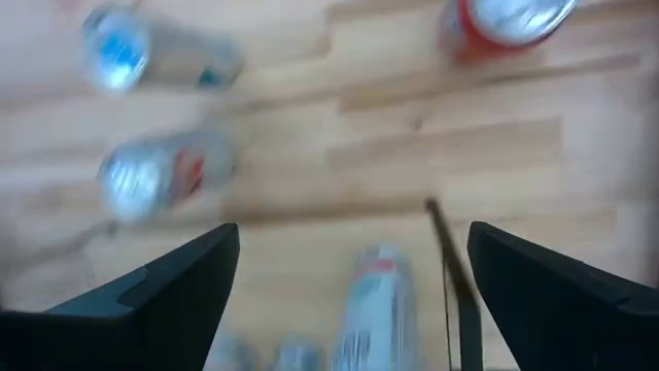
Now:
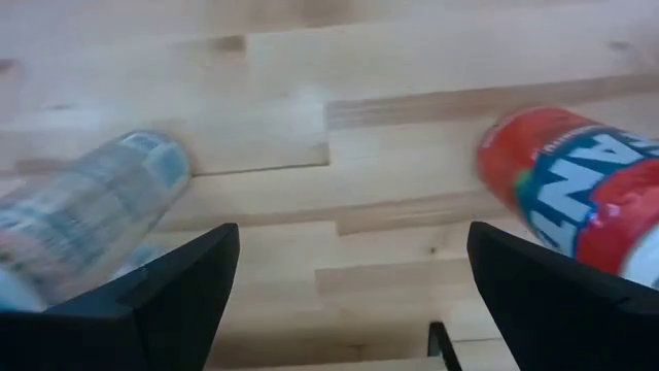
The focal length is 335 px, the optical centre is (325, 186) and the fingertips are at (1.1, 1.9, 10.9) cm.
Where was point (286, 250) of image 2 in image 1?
[302, 129]
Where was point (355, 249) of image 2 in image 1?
[354, 126]
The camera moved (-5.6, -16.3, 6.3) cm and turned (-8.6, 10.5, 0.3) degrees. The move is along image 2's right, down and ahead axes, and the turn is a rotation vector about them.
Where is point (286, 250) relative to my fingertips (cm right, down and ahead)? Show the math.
Same point in image 1: (302, 129)
Lens distortion: small
With the camera's turn undone = (302, 129) rotated by (8.6, -10.5, -0.3) degrees = (236, 73)
Shift in y = 73 - 250 = -177 px
Pixels from centre = 73 - 186 = -113 px
Depth = (focal length × move down - pixels from centre × move ahead) / shift = (335 × (-16.3) - (-113) × 6.3) / (-177) = (-5460.5 - (-711.9)) / (-177) = -4748.6 / (-177) = 26.8 cm
Right of the camera = (x - centre x) × depth / focal length = (286 - 325) × 26.8 / 335 = -3.1 cm
Down from the camera = (y - centre y) × depth / focal length = (250 - 186) × 26.8 / 335 = 5.1 cm
From the fingertips = (right, down, depth) - fingertips = (-3.1, 5.1, 26.8) - (1.1, 1.9, 10.9) = (-4.2, 3.2, 15.9) cm
Between the fingers? no
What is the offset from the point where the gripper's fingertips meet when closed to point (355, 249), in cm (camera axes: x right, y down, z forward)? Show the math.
Same point in image 1: (354, 126)
Lens distortion: small
With the camera's turn undone = (354, 126) rotated by (8.6, -10.5, -0.3) degrees = (292, 72)
Shift in y = 72 - 249 = -177 px
Pixels from centre = 72 - 186 = -114 px
Depth = (focal length × move down - pixels from centre × move ahead) / shift = (335 × (-16.3) - (-114) × 6.3) / (-177) = (-5460.5 - (-718.2)) / (-177) = -4742.3 / (-177) = 26.8 cm
Right of the camera = (x - centre x) × depth / focal length = (355 - 325) × 26.8 / 335 = 2.4 cm
Down from the camera = (y - centre y) × depth / focal length = (249 - 186) × 26.8 / 335 = 5.0 cm
From the fingertips = (right, down, depth) - fingertips = (2.4, 5.0, 26.8) - (1.1, 1.9, 10.9) = (1.3, 3.1, 15.9) cm
Between the fingers? no
